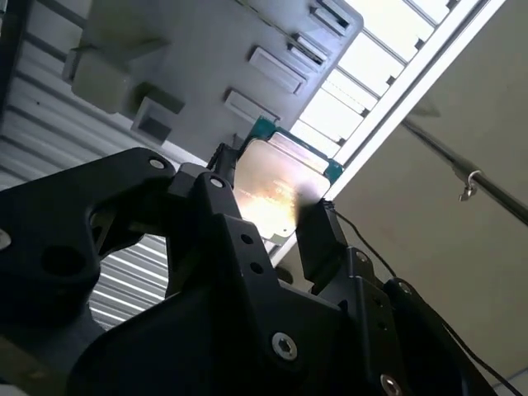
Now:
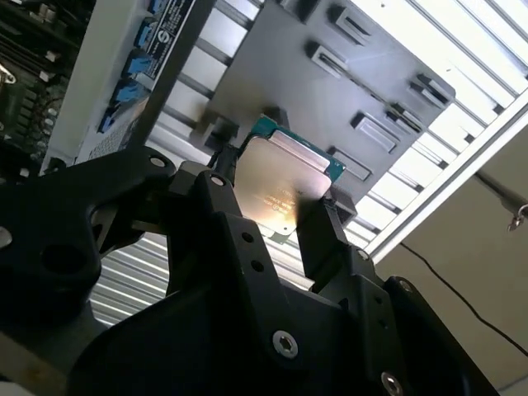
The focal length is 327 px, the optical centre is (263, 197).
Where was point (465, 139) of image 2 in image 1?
[387, 81]
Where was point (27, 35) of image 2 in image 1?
out of view
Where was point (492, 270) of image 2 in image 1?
[477, 262]
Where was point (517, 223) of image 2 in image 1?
[469, 193]
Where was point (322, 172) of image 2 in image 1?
moved
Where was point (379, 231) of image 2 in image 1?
hidden
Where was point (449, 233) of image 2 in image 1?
[431, 223]
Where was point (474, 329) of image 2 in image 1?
[462, 325]
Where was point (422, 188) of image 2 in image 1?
[345, 141]
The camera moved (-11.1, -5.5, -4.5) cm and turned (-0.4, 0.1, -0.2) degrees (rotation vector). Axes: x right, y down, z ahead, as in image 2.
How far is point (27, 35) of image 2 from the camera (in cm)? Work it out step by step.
In image 1: out of view, so can't triangulate
Depth by eye: about 28.8 cm
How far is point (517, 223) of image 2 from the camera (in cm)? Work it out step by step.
In image 1: (469, 193)
Lens distortion: small
With the camera's turn undone = (469, 193) rotated by (0.4, -0.1, 0.2) degrees = (468, 191)
Disparity in x = 468 - 517 = -49 px
Pixels from centre = 468 - 263 = 205 px
Depth = (focal length * move right - pixels from centre * move ahead) / disparity = (327 * (-11.1) - 205 * (-4.5)) / (-49) = (-3629.7 - (-922.5)) / (-49) = -2707.2 / (-49) = 55.2 cm
